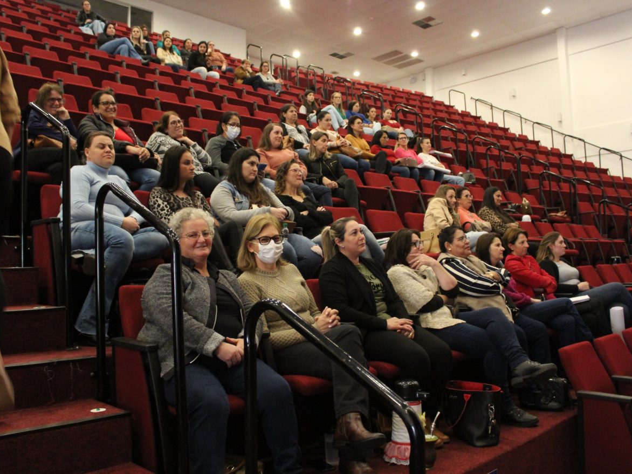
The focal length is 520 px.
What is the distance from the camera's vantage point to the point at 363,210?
14.6 ft

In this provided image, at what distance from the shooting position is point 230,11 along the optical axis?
34.0 ft

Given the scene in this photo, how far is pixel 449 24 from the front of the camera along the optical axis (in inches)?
425

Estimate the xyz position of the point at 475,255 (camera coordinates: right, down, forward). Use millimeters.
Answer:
(1103, 131, 3612)

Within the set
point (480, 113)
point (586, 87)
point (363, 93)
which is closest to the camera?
point (363, 93)

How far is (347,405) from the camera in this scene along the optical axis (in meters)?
1.76

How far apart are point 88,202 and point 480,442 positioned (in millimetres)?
1911

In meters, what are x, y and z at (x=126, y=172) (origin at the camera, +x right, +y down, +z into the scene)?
(-1.12, -0.38, 3.10)

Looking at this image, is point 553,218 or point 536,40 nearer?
point 553,218

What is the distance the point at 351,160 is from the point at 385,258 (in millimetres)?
2317

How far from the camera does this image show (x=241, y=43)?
37.0 feet

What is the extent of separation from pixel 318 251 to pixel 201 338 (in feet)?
4.22

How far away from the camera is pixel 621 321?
364 centimetres

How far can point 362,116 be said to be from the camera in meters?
7.64

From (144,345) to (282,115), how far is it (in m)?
4.02

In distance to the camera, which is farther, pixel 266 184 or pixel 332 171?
pixel 332 171

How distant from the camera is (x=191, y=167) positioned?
103 inches

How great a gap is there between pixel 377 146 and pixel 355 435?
183 inches

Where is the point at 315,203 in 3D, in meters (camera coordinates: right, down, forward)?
(-0.01, -0.23, 3.54)

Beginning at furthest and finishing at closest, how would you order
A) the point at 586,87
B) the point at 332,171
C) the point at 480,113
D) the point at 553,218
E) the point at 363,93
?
the point at 480,113, the point at 586,87, the point at 363,93, the point at 553,218, the point at 332,171

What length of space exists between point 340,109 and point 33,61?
3.88 m

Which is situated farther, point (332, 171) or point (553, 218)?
point (553, 218)

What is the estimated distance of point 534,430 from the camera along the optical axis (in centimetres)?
227
